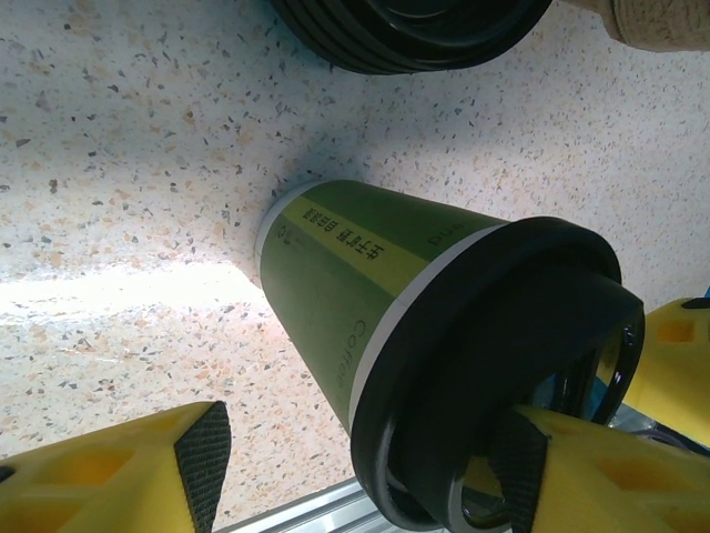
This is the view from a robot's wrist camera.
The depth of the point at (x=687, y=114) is 12.9 inches.
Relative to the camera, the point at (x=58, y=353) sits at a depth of 6.0 inches.
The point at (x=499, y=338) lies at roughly 3.3 inches from the camera.
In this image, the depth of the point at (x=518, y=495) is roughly 3.2 inches.
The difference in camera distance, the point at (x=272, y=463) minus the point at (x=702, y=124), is -4.4 inches.
